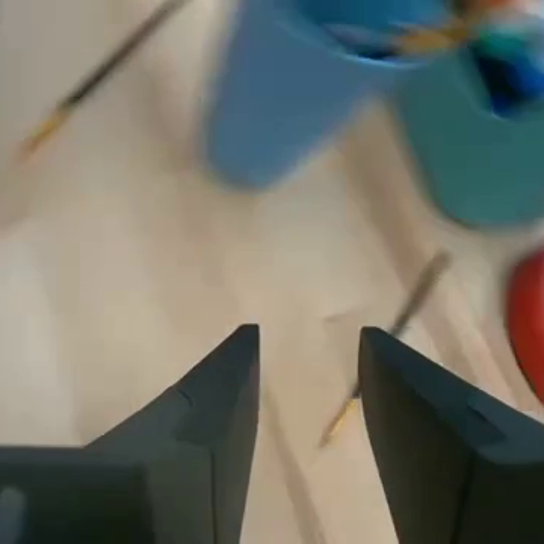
Prompt: Seen from the camera, in which direction would pushing the thin dark-handled paintbrush at (120, 55) sideways never bring it nearer to the blue cup at (292, 85): right or left?
[A] right [B] left
Response: [B] left

Prompt: Would a small rightward shift of the gripper, as seen by the wrist camera, take it away from or toward the thin dark paintbrush at (435, 266)?
[A] toward [B] away from
Response: [A] toward

Prompt: If the thin dark paintbrush at (435, 266) slid into the thin dark-handled paintbrush at (120, 55), which way would the thin dark-handled paintbrush at (120, 55) get knocked from the camera's view, left or right?
[A] right [B] left
Response: [B] left

Prompt: If a depth map placed the blue cup at (292, 85) at the distance where the thin dark paintbrush at (435, 266) really is, would the mapped distance for the blue cup at (292, 85) be too high or too low?
[A] too high [B] too low
Response: [A] too high

Prompt: Towing the thin dark-handled paintbrush at (120, 55) and the blue cup at (292, 85) away from the lens together, is the thin dark-handled paintbrush at (120, 55) the trailing one?
[A] yes [B] no
Response: [B] no

